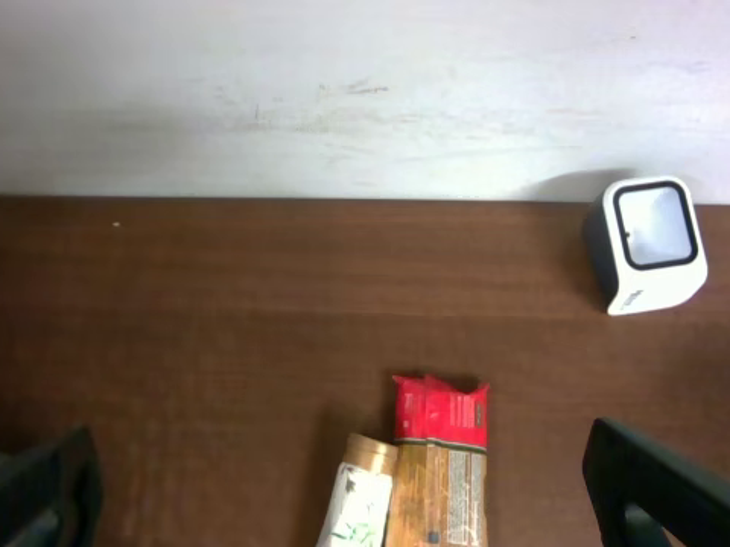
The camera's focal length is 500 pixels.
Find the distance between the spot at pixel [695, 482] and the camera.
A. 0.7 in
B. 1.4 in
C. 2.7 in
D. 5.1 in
C
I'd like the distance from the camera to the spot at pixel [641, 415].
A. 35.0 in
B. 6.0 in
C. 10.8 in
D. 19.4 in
D
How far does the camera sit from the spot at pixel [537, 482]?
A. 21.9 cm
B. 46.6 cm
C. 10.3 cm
B
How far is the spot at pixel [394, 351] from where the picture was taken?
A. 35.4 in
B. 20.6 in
B
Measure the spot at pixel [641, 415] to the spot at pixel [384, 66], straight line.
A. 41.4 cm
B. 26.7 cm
A
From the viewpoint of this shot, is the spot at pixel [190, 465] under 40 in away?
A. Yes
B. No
A
